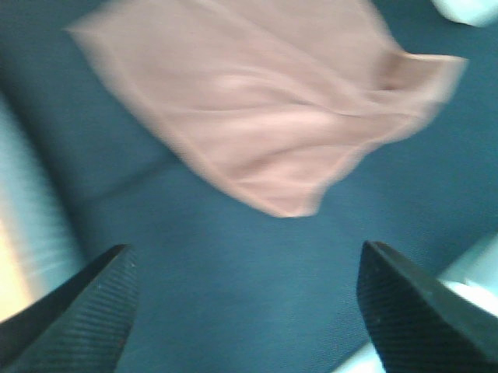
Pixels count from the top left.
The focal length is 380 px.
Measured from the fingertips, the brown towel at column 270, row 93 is 13.9 inches away.
